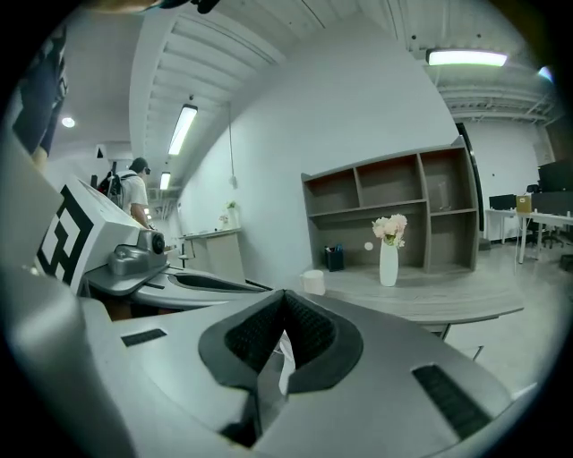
Seen from the camera, point (172, 139) lies at a depth of 146.2 centimeters.
Between point (338, 242) and point (242, 270), the greater distance from the camera belongs to point (242, 270).
Point (289, 132) appears at a camera distance of 94.8 centimeters.
